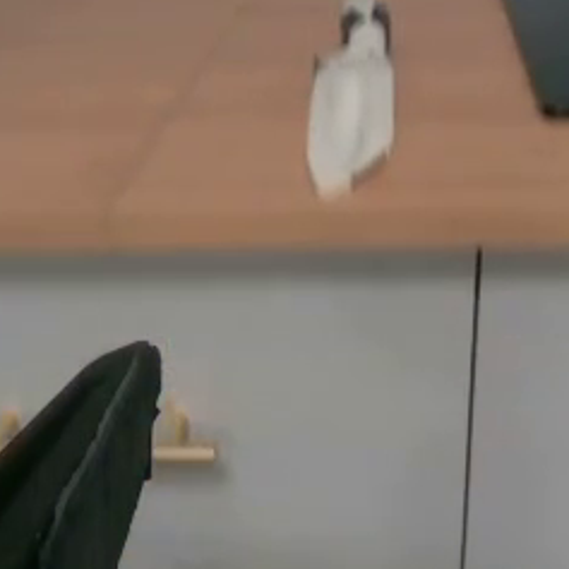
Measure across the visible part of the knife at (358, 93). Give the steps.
True size ≈ 3.8 cm
Opposite edges: (310, 93), (394, 93)
Apparent size = 394 - 310 = 84 px
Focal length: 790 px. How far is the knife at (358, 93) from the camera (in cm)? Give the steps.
Depth = focal length × true size / apparent size = 790 × 3.8 / 84 = 35.7 cm
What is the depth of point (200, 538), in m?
0.51
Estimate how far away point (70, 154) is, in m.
0.35
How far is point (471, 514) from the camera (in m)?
0.49
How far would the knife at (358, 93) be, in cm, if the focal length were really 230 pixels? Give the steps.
Depth = focal length × true size / apparent size = 230 × 3.8 / 84 = 10.4 cm
